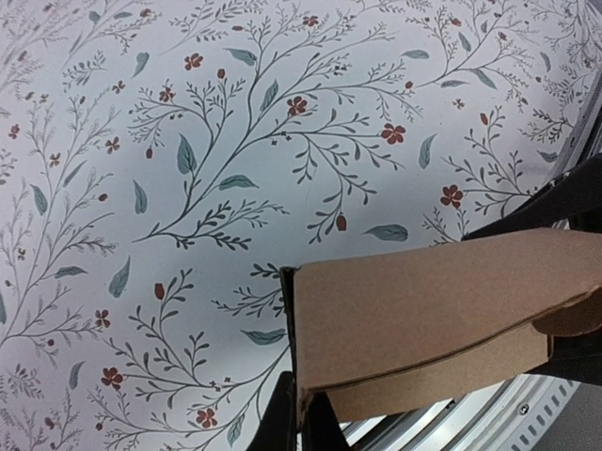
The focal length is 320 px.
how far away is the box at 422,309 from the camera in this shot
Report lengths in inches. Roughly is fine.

3

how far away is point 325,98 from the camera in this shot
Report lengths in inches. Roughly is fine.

9

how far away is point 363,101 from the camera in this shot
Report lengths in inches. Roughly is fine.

9

